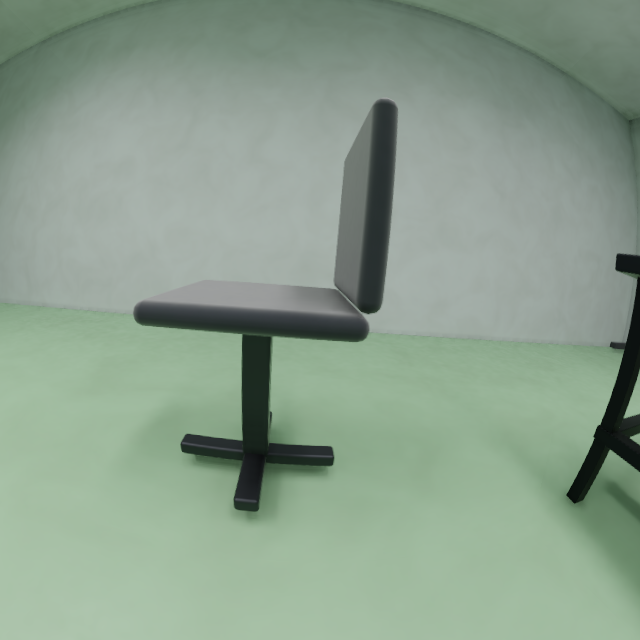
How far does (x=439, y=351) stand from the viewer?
2181mm

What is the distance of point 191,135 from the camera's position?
83.37 inches

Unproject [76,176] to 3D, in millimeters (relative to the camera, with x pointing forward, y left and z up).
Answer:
(2078, 2339, 1378)

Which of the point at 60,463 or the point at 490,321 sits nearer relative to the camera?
the point at 60,463

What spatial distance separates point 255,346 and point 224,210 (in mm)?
1944

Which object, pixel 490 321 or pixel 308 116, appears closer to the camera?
pixel 308 116

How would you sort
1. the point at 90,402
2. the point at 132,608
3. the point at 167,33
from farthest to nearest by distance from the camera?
1. the point at 167,33
2. the point at 90,402
3. the point at 132,608

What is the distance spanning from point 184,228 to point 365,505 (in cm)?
236.5

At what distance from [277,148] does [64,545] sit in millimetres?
2627

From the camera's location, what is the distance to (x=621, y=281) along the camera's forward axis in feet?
8.744

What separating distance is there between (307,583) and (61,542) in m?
0.552

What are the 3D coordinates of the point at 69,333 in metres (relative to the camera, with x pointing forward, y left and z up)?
(1.693, 1.791, -0.097)

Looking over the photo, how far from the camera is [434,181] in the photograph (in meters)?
2.328

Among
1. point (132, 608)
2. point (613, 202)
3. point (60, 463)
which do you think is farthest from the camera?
point (613, 202)

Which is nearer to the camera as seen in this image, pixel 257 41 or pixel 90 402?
pixel 90 402

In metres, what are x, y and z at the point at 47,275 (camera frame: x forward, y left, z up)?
(2.254, 2.783, 0.454)

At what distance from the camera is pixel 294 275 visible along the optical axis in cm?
243.7

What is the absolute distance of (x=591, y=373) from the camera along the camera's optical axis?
180.3cm

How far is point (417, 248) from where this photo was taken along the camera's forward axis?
2.447 metres

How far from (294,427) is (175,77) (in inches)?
117.89

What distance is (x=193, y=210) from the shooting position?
2.266 m

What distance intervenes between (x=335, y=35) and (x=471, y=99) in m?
1.407

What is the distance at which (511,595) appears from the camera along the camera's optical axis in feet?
1.213
